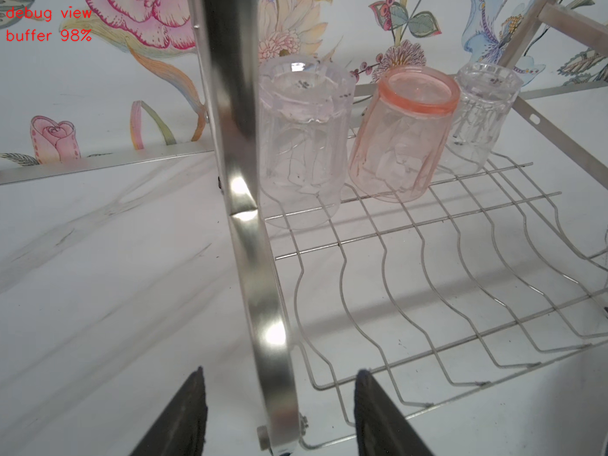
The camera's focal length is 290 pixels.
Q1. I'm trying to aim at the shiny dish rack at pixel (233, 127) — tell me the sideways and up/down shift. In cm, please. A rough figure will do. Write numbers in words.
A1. Left one centimetre, up seven centimetres.

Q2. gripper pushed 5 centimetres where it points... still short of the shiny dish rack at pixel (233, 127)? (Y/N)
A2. N.

